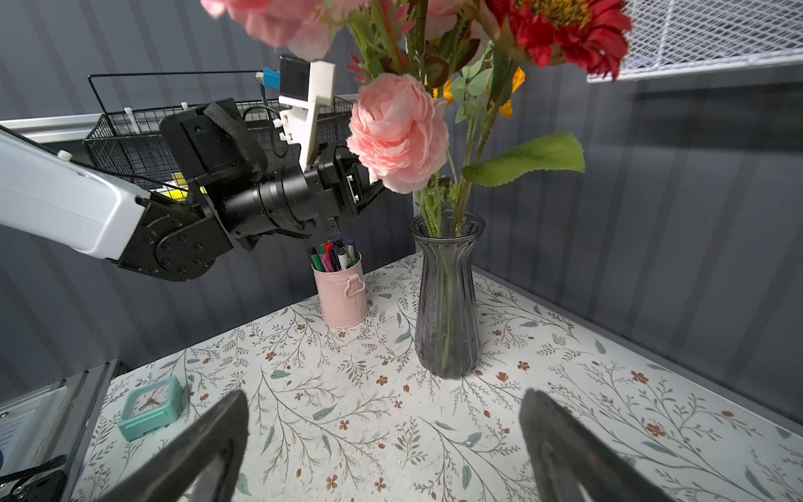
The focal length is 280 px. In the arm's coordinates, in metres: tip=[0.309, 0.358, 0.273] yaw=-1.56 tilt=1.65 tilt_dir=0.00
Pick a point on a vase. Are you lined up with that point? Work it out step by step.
Vase: at (447, 328)
Where the gripper would land if lowered vertically: below the picture
Error right in the picture ~ 0.067 m
Error up in the picture ~ 0.251 m
Picture right, in the arm's axes = (cos(yaw), sin(yaw)) = (cos(-1.56), sin(-1.56)) = (0.011, -1.000)
Picture up, in the arm's axes = (-sin(yaw), cos(yaw)) = (1.000, 0.011)
Move = error right * picture right + error up * picture up = 0.067 * (0.011, -1.000) + 0.251 * (1.000, 0.011) = (0.252, -0.064) m
New position = tip + move = (0.309, 0.358) + (0.252, -0.064) = (0.561, 0.294) m
Distance to move = sqrt(0.252**2 + (-0.064)**2) = 0.260 m
Lined up (within 0.02 m)? 0.260 >= 0.02, so no
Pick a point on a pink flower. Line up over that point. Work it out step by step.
Pink flower: at (400, 133)
Where the gripper would land if lowered vertically: below the picture
Error right in the picture ~ 0.011 m
Error up in the picture ~ 0.131 m
Picture right, in the arm's axes = (cos(yaw), sin(yaw)) = (cos(-1.56), sin(-1.56)) = (0.011, -1.000)
Picture up, in the arm's axes = (-sin(yaw), cos(yaw)) = (1.000, 0.011)
Move = error right * picture right + error up * picture up = 0.011 * (0.011, -1.000) + 0.131 * (1.000, 0.011) = (0.131, -0.010) m
New position = tip + move = (0.309, 0.358) + (0.131, -0.010) = (0.440, 0.348) m
Distance to move = sqrt(0.131**2 + (-0.010)**2) = 0.131 m
Already lined up (within 0.02 m)? 0.131 >= 0.02, so no
